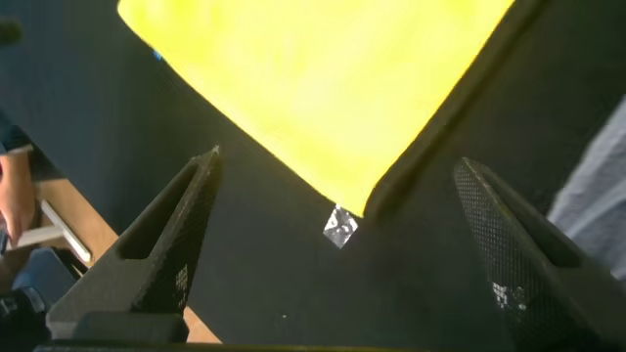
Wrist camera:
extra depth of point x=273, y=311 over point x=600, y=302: 19.5 cm
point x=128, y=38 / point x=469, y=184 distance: 33.2 cm
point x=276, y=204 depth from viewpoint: 24.6 cm
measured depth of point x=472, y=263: 18.1 cm
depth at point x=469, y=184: 11.2 cm
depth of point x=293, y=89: 21.0 cm
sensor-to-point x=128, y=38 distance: 30.5 cm
